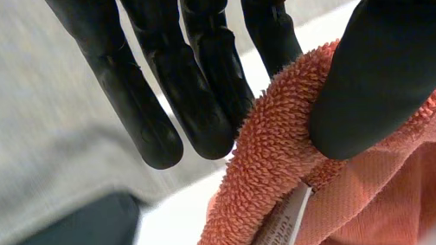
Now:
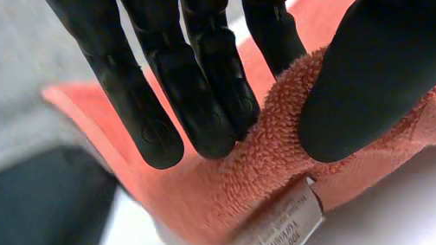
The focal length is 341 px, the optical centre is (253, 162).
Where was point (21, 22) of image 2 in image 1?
[68, 45]
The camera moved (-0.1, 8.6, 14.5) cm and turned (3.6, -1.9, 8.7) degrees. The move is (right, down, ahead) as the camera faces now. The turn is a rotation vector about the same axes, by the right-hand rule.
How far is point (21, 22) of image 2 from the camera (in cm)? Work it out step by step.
Match in image 1: (68, 45)
Lens distortion: small
With the camera's turn undone = (68, 45) rotated by (-3.6, 1.9, -8.7) degrees = (72, 97)
Shift in y = 97 - 22 = 75 px
Pixels from centre = 97 - 162 = -65 px
Depth = (focal length * move down - pixels from centre * move ahead) / shift = (341 * 8.6 - (-65) * 14.5) / 75 = (2932.6 - (-942.5)) / 75 = 3875.1 / 75 = 51.7 cm
